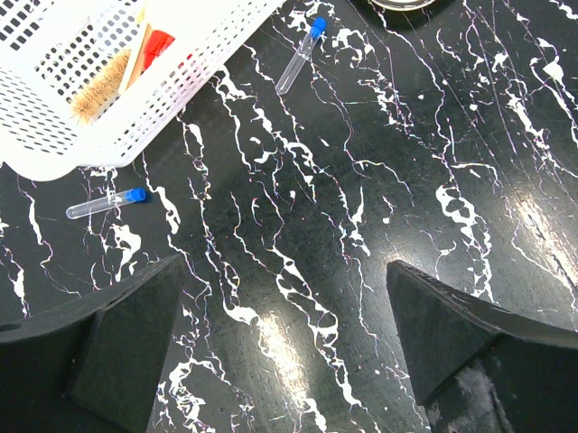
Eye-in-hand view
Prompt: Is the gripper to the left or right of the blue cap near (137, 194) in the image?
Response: right

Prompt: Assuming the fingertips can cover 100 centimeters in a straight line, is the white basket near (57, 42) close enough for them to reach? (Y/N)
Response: Y.

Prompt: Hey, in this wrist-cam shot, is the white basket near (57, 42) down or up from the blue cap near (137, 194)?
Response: up

